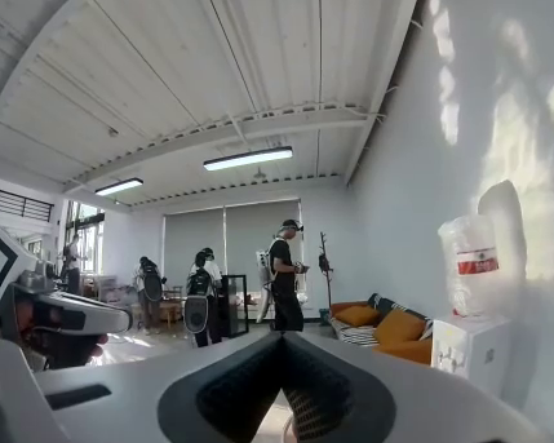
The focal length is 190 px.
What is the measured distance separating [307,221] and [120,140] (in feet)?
11.303

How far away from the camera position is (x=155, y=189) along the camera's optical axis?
387.6 centimetres

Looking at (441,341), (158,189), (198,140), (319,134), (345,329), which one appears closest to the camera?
(441,341)

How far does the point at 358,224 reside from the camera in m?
3.558

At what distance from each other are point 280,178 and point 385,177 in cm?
229.1

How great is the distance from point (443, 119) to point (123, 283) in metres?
6.526

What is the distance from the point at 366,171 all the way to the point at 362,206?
0.646m

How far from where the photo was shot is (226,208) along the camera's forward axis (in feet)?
14.443

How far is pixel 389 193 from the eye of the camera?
2053 millimetres

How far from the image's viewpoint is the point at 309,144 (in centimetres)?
283.1

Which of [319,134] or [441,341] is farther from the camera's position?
[319,134]

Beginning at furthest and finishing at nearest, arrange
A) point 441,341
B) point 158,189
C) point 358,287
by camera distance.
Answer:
point 158,189 > point 358,287 > point 441,341

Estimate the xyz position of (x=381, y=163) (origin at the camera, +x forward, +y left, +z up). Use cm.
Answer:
(218.5, -127.2, 73.5)

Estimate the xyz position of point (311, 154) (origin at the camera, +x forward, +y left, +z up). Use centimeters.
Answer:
(311.4, -56.3, 111.0)

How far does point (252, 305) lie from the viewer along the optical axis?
3.775 m

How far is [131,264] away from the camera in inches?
171.77

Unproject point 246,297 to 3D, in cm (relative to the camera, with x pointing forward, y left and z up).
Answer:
(321.8, 55.1, -132.1)

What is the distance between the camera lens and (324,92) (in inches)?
74.09

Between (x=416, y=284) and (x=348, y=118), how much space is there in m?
1.906

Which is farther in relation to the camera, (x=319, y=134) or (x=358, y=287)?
(x=358, y=287)

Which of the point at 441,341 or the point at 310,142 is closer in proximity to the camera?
the point at 441,341

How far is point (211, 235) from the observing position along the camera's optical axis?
4305 mm

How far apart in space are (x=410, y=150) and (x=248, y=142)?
2000 mm
